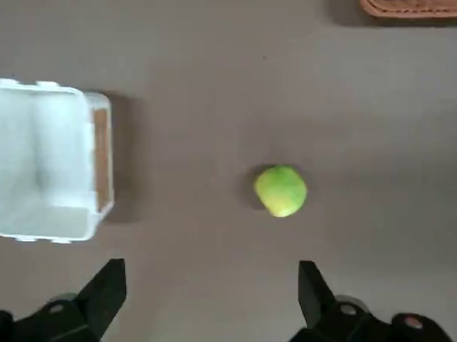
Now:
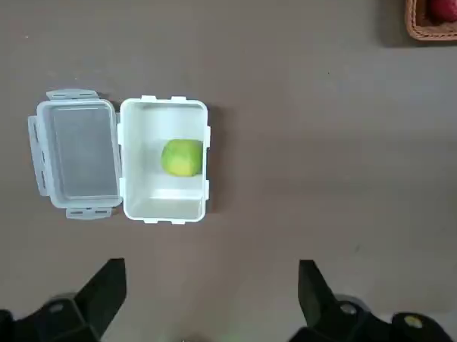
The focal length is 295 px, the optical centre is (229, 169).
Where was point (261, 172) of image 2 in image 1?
[179, 178]
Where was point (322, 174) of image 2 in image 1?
[255, 182]
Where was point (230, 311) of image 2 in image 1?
[149, 334]
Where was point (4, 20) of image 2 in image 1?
out of view
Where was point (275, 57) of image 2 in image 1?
[194, 33]
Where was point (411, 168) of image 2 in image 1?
[365, 178]
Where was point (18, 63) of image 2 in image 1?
out of view
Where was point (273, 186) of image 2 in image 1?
[196, 194]
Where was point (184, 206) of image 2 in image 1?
[80, 216]
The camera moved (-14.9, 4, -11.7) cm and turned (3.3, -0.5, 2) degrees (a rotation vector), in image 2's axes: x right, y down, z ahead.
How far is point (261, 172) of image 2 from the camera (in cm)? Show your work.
In image 1: (179, 178)
Lens distortion: small
With the camera's turn undone = (179, 178) rotated by (-3.3, 0.5, -2) degrees = (182, 197)
Shift in x = 182 - 261 = -79 px
Pixels from centre = 182 - 229 = -47 px
Depth = (focal length · move right - pixels from centre · move ahead) / shift = (295 · (-14.9) - (-47) · (-11.7)) / (-79) = (-4395.5 - 549.9) / (-79) = -4945.4 / (-79) = 62.6 cm
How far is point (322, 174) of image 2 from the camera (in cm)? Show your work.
In image 1: (255, 182)
Lens distortion: small
With the camera's turn undone = (255, 182) rotated by (-3.3, 0.5, -2) degrees = (258, 198)
Shift in x = 258 - 322 = -64 px
Pixels from centre = 258 - 229 = 29 px
Depth = (focal length · move right - pixels from centre · move ahead) / shift = (295 · (-14.9) - 29 · (-11.7)) / (-64) = (-4395.5 - (-339.3)) / (-64) = -4056.2 / (-64) = 63.4 cm
